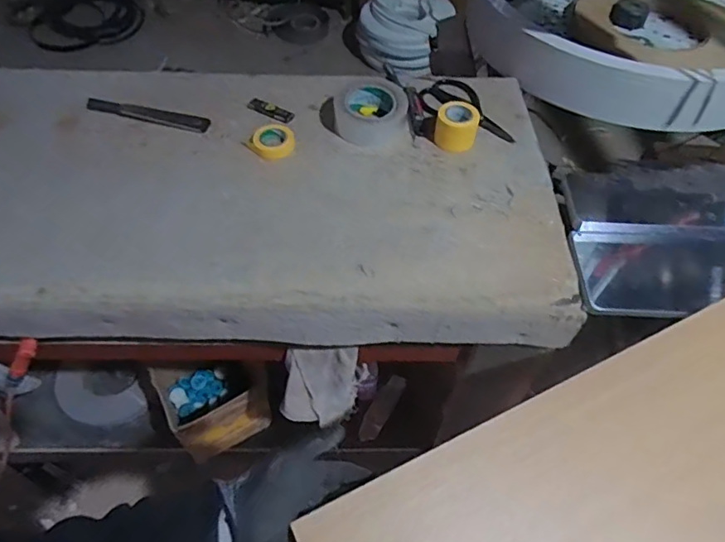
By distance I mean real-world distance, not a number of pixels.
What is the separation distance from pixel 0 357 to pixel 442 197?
0.738m

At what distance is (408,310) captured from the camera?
704 mm

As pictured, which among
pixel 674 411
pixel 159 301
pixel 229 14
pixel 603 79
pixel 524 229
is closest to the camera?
pixel 674 411

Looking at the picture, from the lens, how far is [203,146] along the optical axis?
0.850m

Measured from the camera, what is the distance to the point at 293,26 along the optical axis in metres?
2.414

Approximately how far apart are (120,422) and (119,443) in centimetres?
5.1

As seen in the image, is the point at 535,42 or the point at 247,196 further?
the point at 535,42

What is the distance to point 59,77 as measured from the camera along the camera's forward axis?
38.40 inches

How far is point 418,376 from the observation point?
122.3 cm

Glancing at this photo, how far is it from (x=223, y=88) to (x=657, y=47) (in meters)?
0.824

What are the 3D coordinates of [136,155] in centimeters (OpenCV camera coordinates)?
(-35.6, -18.1, 84.4)

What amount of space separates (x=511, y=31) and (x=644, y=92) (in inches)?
9.98

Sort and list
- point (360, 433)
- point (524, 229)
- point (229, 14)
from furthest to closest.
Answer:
point (229, 14), point (360, 433), point (524, 229)

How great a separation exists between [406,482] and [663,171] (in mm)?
631

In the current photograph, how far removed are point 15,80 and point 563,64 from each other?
0.933 m

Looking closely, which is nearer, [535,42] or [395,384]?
[535,42]

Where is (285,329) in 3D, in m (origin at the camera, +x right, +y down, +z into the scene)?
(-0.105, 0.080, 0.728)

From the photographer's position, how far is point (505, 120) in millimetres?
919

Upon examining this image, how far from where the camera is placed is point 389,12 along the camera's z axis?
7.683 ft

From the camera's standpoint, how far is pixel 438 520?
536 millimetres

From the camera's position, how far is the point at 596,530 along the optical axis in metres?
0.534

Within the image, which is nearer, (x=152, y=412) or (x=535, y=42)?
(x=535, y=42)

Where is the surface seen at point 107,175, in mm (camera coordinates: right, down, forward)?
(-401, -150, 843)
